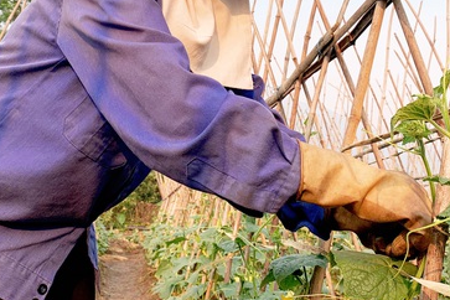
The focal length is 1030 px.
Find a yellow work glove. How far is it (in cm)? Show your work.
Position in the image: (367, 201)
Endpoints: (301, 161), (429, 239)
Size in pixels = sqrt((429 - 301)**2 + (239 - 161)**2) = 150 px
Real size ~ 20.8 cm
Distance from the camera = focal length * real size / size in pixels = 1030 * 20.8 / 150 = 142.8 cm
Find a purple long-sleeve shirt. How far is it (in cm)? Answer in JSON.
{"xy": [86, 127], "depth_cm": 162.7}
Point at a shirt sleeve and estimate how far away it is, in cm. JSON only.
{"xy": [166, 87], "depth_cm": 144.1}
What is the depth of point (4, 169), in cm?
162.5
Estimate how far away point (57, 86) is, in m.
1.651
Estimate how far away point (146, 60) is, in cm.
146.3
